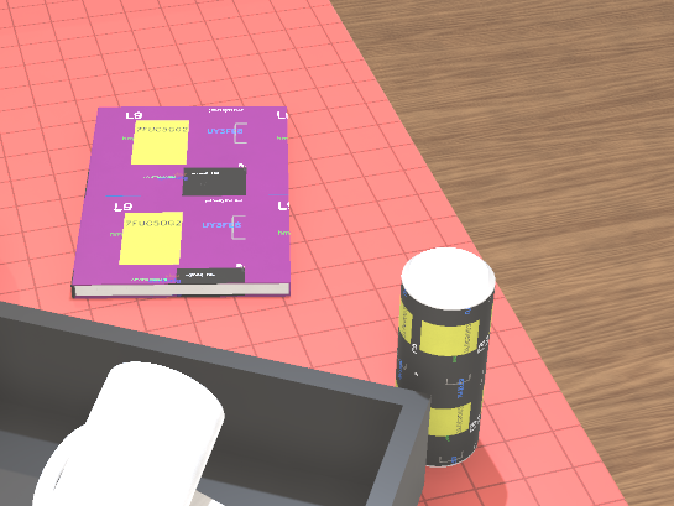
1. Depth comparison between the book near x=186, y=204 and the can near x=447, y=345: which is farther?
book
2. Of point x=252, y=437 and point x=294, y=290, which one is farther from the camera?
point x=294, y=290
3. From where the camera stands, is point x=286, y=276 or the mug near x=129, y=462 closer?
mug near x=129, y=462
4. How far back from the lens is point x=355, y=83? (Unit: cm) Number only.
126.1
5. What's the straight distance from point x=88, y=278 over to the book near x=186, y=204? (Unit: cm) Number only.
10.3
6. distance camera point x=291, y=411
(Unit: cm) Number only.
89.3
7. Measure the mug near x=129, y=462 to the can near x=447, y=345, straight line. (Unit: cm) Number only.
18.9
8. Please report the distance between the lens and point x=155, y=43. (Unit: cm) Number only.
130.3
